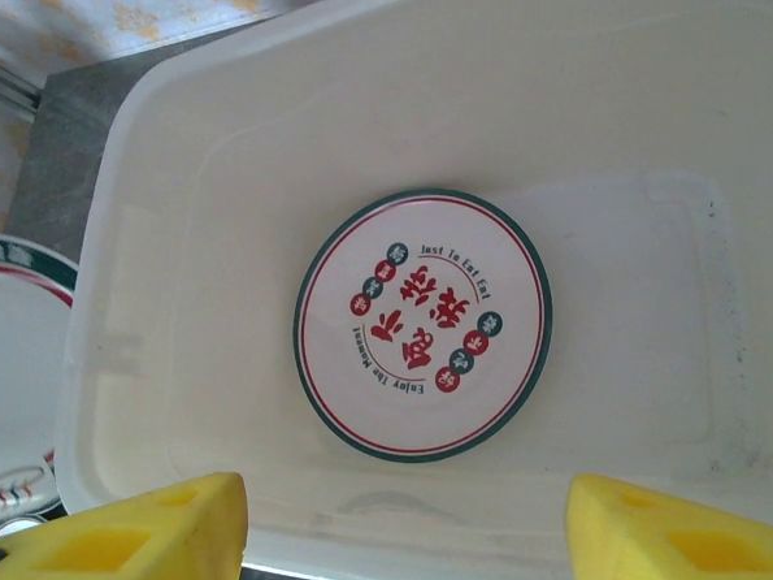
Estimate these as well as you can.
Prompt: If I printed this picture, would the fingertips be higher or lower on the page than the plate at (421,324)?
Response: Lower

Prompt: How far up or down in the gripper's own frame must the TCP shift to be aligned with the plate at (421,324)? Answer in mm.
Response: Down: 87 millimeters

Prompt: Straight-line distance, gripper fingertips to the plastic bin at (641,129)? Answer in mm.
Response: 264 millimeters

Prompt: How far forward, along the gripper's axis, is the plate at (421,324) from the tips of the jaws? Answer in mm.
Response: 232 millimeters

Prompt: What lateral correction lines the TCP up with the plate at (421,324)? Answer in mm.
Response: Right: 10 millimeters

